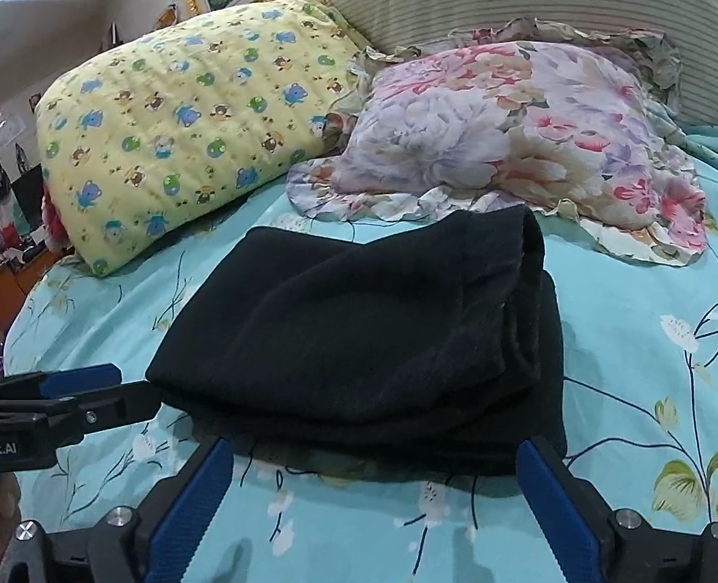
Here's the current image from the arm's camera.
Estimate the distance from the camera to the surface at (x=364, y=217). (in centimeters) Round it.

42

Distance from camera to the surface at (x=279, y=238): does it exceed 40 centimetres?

no

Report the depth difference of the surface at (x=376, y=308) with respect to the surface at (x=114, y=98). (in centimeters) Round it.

-21

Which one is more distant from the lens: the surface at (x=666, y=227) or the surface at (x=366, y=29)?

surface at (x=366, y=29)

